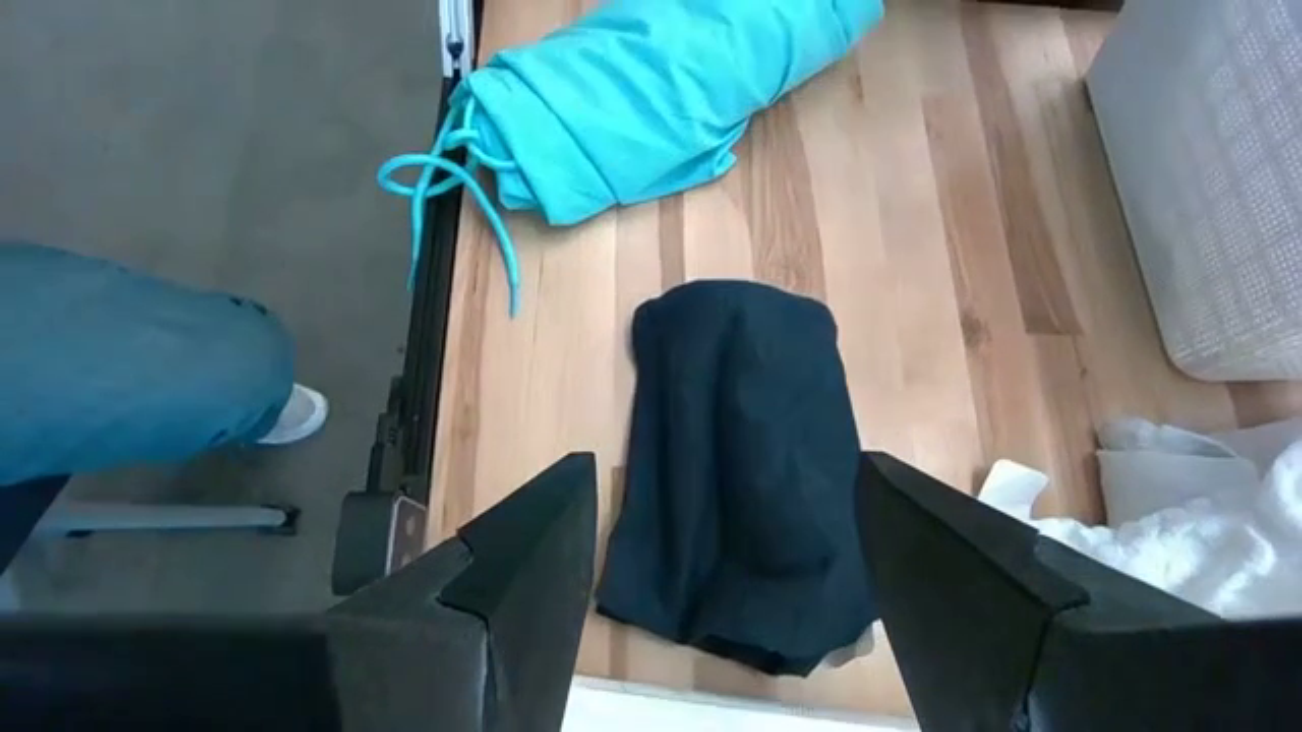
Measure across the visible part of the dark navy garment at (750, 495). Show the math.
Physical size ≈ 19.2 cm
Edges: (729, 658), (778, 291)
Apparent size = √((778 - 729)² + (658 - 291)²) = 370 px
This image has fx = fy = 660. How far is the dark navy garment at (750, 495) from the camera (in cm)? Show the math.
Depth = focal length · physical size / apparent size = 660 · 19.2 / 370 = 34.2 cm
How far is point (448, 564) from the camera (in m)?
0.067
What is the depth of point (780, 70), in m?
0.420
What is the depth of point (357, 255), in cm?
134.0
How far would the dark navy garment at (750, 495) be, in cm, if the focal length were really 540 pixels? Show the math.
Depth = focal length · physical size / apparent size = 540 · 19.2 / 370 = 28.0 cm
